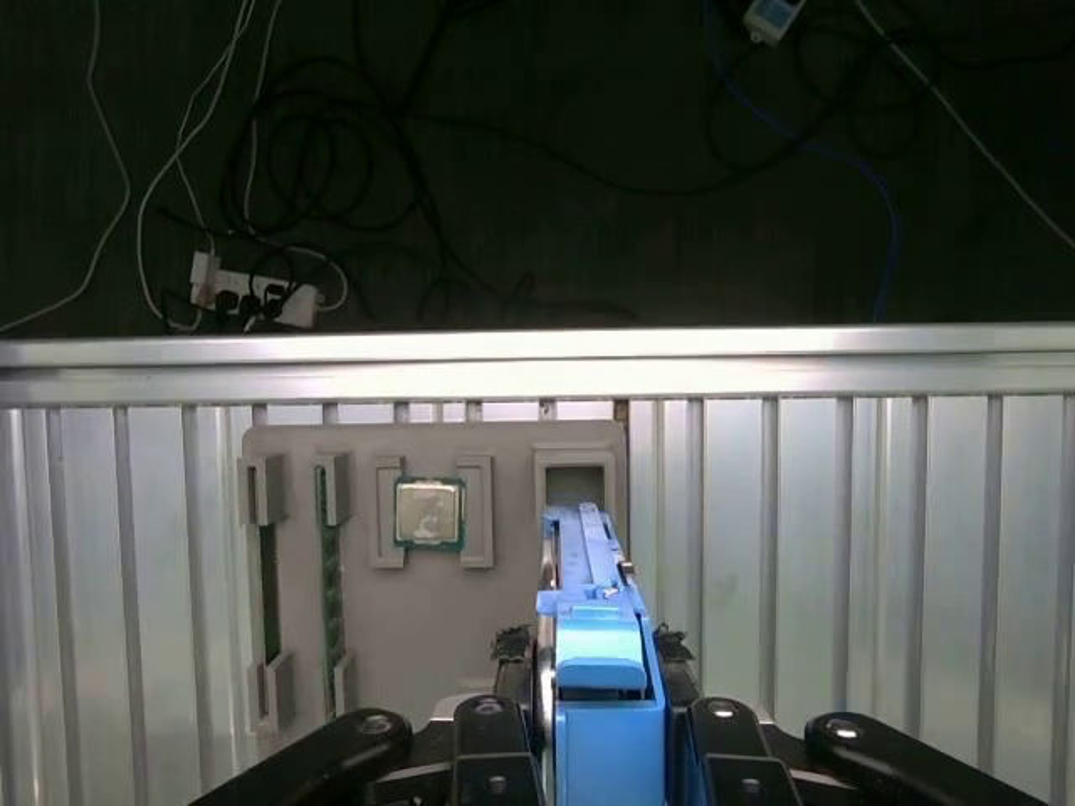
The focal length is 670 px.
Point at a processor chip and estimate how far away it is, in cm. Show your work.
Pixel: (427, 502)
Opposite edges: (428, 547), (430, 478)
Size in the image = √((430 − 428)² + (547 − 478)²) = 69 px
Real size ≈ 3.6 cm
Depth = focal length × real size ÷ size in the image = 670 × 3.6 ÷ 69 = 35.0 cm
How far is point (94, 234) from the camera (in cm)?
121.1
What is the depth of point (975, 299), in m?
1.144
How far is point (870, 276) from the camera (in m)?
1.146
